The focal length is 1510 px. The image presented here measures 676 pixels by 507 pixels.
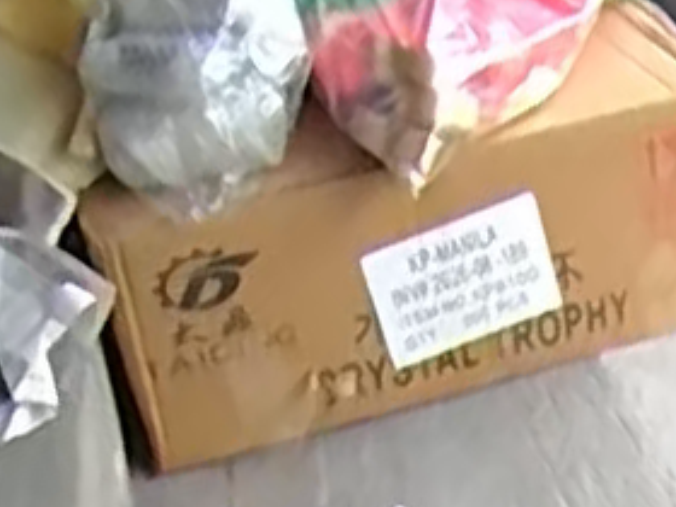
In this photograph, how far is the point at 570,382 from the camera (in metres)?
1.339

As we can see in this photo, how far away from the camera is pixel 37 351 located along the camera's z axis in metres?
1.117

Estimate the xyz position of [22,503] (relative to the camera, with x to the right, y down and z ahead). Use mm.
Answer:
(-208, 166, 1053)

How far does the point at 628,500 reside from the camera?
1200 mm

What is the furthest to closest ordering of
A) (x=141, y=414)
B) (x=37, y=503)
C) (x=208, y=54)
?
1. (x=141, y=414)
2. (x=208, y=54)
3. (x=37, y=503)

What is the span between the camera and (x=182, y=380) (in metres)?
1.287

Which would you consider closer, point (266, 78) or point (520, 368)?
point (266, 78)

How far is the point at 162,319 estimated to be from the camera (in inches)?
49.01

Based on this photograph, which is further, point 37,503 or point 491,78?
point 491,78

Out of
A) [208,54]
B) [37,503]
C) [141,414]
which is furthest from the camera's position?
[141,414]

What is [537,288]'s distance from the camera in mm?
1311

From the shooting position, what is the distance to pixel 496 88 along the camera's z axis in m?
1.203

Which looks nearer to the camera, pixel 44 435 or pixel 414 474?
pixel 44 435

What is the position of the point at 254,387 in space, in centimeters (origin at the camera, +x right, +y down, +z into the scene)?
(-7.0, 11.4, 131.5)

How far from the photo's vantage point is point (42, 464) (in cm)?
108.2

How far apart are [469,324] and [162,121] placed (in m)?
0.318

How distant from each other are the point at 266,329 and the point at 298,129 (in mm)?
174

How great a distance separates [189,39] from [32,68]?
0.272m

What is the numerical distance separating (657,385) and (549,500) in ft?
1.733

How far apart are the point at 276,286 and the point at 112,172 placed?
16.2cm

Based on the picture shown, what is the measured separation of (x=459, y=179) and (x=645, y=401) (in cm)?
57.5

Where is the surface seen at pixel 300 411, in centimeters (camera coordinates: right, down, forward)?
(-3.1, 13.5, 132.4)

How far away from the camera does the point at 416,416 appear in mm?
1345
